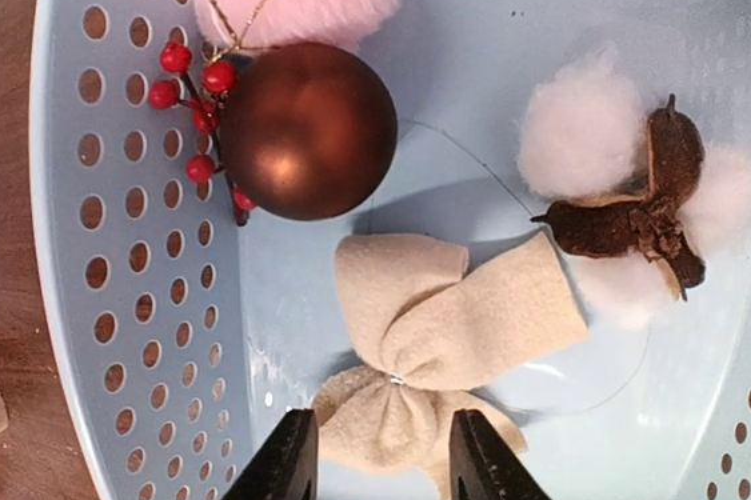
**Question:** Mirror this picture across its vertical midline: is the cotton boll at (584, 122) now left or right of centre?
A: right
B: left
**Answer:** B

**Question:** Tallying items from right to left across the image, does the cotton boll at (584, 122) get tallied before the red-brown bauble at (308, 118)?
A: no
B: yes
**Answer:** B

